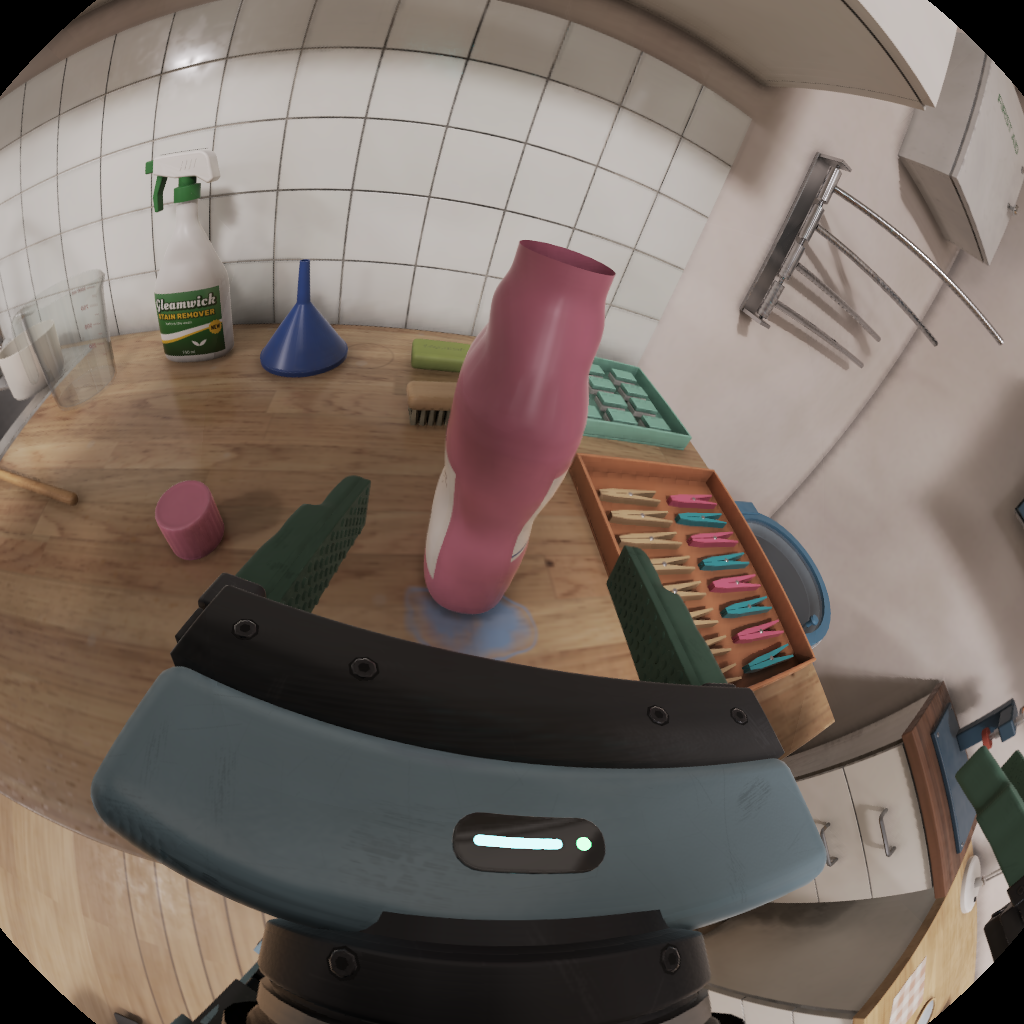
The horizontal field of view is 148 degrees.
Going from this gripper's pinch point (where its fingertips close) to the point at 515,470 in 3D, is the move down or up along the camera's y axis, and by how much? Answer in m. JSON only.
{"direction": "up", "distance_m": 0.026}

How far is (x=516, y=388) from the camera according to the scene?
0.151m

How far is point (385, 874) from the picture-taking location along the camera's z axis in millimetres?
28

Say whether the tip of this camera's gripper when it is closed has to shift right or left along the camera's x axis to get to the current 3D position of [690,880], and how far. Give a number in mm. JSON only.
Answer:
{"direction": "right", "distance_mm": 30}

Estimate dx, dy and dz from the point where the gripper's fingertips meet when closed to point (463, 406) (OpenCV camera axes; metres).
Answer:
(-0.014, -0.054, 0.013)

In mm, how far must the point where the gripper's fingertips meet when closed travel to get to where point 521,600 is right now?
150

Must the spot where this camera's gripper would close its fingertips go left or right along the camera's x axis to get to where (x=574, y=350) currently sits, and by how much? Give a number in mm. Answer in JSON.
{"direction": "right", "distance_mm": 31}

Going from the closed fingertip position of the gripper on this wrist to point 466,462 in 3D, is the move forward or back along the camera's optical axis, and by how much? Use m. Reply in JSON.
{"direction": "forward", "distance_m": 0.020}

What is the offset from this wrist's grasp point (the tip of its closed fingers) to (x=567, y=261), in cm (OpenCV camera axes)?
(3.3, -13.1, 1.3)

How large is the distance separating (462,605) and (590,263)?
21.4cm

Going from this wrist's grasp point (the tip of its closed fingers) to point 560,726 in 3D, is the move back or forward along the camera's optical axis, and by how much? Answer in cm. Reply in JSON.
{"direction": "back", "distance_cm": 9.7}

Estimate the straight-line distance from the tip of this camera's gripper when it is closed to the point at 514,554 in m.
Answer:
0.077

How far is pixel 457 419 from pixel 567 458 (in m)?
0.051

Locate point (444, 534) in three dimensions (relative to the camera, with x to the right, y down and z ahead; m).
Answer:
(-0.038, 0.013, 0.222)

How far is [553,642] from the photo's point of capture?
10.79 inches

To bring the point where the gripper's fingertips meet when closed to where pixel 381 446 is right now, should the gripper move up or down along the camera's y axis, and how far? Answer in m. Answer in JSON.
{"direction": "up", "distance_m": 0.070}

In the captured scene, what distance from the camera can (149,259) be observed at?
31.0 cm

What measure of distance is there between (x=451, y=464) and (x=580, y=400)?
6.7 centimetres

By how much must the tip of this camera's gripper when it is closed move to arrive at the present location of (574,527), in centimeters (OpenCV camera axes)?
(6.3, 0.5, 20.2)

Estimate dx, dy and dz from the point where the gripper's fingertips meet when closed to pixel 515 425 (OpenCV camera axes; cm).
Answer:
(0.8, -4.3, 0.2)
